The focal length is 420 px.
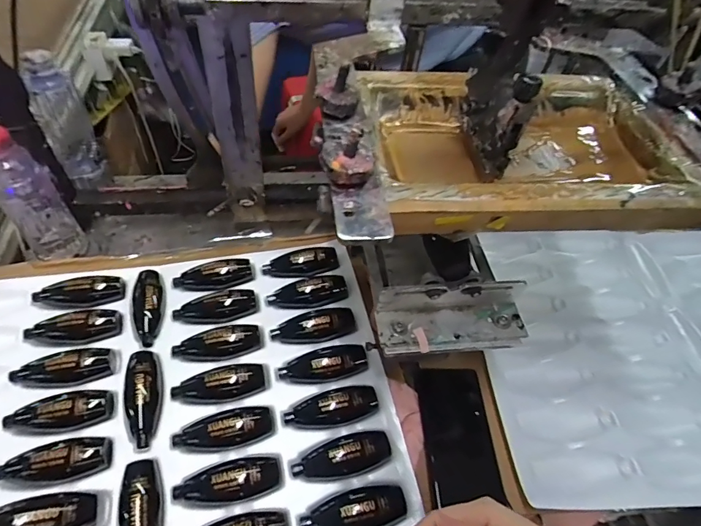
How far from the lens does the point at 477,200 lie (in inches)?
10.61

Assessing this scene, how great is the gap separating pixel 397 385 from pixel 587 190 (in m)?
0.301

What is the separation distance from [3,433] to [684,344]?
81.7 cm

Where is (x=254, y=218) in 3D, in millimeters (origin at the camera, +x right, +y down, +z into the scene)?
(-146, -67, 632)

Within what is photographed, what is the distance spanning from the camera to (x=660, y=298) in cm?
61.9

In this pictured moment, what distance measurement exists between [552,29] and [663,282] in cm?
42.1

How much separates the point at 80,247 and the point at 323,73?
0.466 m

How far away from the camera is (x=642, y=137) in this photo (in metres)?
0.345

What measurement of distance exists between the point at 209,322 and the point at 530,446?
1.297 ft

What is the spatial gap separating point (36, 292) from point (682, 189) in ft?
2.164

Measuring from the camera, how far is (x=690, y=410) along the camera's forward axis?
515 mm

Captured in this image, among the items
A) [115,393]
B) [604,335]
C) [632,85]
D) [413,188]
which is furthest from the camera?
[604,335]

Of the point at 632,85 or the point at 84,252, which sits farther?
the point at 84,252

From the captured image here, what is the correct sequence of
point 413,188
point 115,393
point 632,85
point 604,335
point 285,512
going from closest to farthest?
point 413,188 < point 632,85 < point 285,512 < point 115,393 < point 604,335

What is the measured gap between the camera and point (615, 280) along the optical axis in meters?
0.617

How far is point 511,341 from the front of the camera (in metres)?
0.401

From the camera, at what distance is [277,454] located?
0.438 m

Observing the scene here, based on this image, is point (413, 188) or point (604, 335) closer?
point (413, 188)

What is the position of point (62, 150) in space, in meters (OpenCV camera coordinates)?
(-0.389, -0.152, 0.554)

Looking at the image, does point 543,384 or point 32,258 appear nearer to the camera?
point 543,384

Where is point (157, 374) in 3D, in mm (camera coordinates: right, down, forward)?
(-222, 127, 473)

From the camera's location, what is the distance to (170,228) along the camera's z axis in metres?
0.646

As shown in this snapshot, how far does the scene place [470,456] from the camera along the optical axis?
0.744 m
